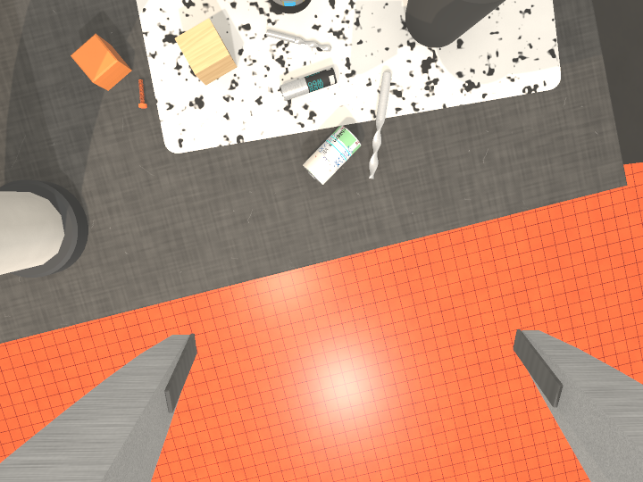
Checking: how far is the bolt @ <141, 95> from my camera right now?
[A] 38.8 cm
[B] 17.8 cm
A
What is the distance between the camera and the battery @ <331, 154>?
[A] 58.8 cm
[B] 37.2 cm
B
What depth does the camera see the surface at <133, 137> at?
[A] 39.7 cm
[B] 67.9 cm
A
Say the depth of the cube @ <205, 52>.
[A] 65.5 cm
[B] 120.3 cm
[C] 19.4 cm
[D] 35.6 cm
D
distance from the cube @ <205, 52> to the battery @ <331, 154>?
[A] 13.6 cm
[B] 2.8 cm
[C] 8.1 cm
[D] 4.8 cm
A
